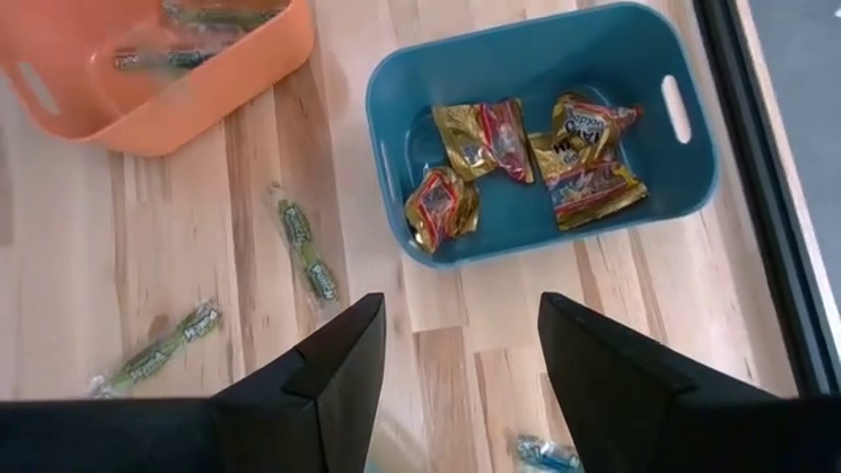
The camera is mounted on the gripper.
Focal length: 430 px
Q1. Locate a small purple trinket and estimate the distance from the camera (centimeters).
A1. small purple trinket not visible

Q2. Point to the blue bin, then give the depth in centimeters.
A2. (545, 125), 34.3 cm

